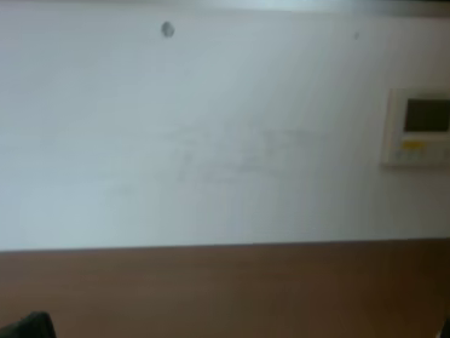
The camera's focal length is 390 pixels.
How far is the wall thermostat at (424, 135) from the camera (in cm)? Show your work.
Physical size ~ 12.3 cm
Endpoints: (424, 90), (424, 164)
Size in the image = 164 - 90 = 74 px
Distance = focal length * physical size / size in the image = 390 * 12.3 / 74 = 64.8 cm
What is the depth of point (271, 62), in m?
0.590
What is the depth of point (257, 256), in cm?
64.0
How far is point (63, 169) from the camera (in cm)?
60.2
